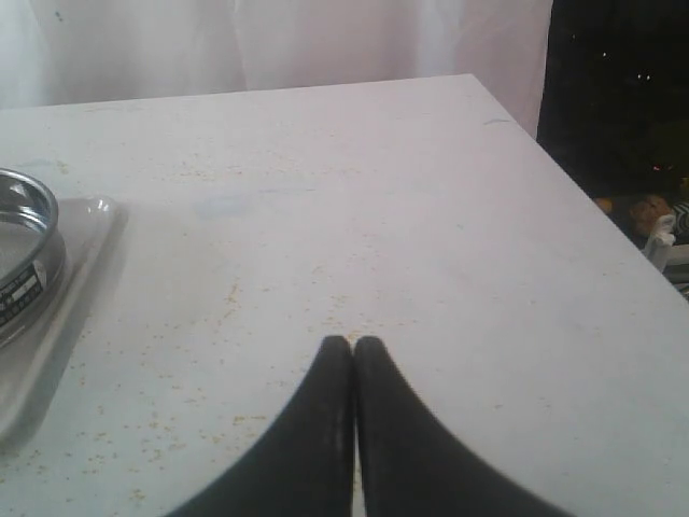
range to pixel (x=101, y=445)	286 millimeters.
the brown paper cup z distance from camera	Brown paper cup not found.
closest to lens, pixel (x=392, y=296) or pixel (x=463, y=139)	Pixel (x=392, y=296).
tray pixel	(x=92, y=231)
